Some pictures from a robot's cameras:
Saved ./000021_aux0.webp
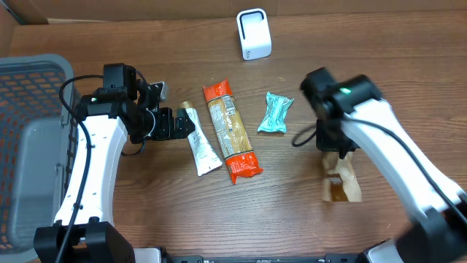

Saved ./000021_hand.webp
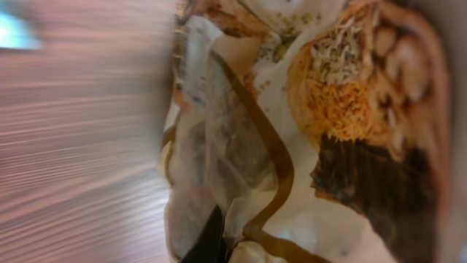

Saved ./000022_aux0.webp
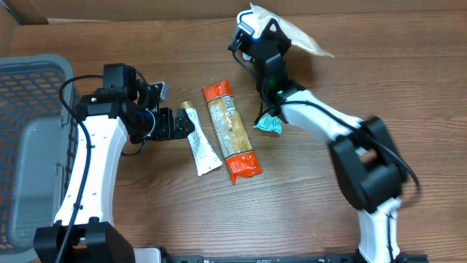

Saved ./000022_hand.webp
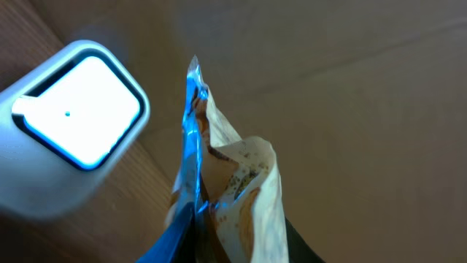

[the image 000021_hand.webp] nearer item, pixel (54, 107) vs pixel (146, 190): pixel (54, 107)
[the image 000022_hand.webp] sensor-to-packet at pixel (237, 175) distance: 0.07 m
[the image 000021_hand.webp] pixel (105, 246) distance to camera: 0.26 m
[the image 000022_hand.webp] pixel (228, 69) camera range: 0.27 m
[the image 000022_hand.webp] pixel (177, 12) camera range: 0.24 m
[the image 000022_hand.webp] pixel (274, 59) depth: 0.26 m
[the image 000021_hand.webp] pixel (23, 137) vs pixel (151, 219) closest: pixel (23, 137)
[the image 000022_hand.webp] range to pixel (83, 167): 0.18 m
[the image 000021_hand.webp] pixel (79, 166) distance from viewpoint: 0.22 m
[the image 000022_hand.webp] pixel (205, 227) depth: 0.07 m
